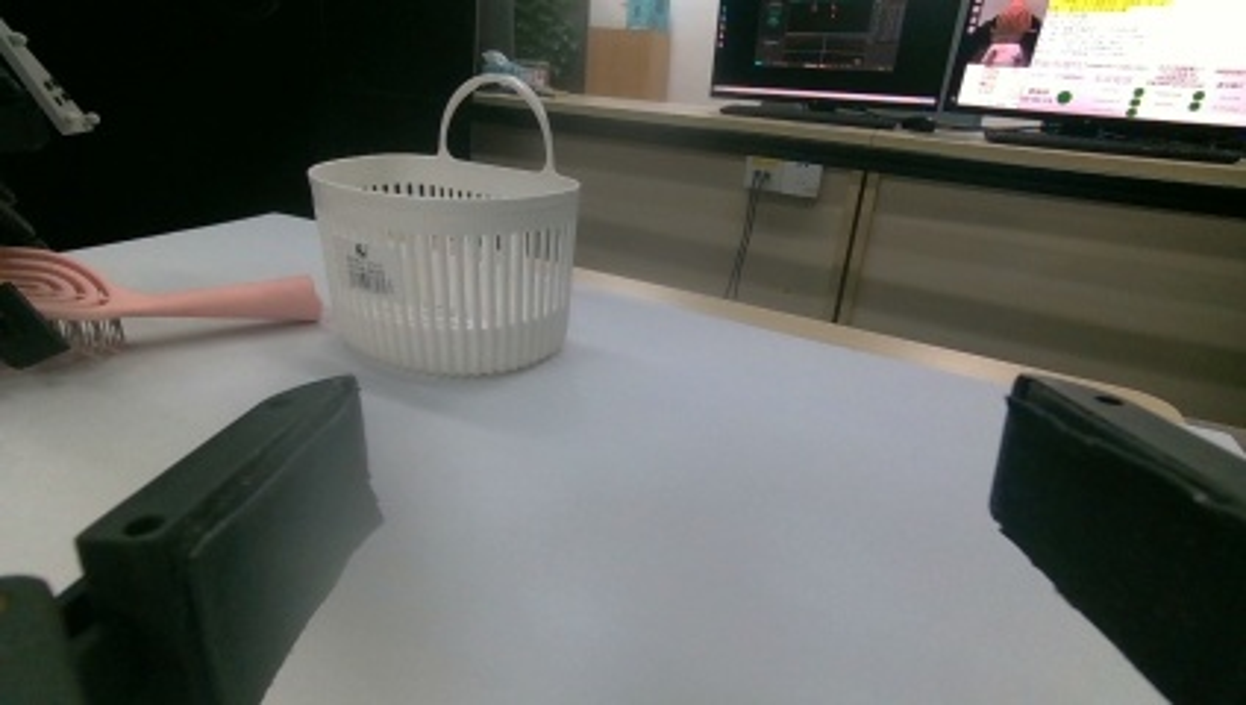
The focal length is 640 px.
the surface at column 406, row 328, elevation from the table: 1 inch
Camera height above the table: 6 inches
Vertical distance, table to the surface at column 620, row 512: 0 inches
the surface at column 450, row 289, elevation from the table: 2 inches
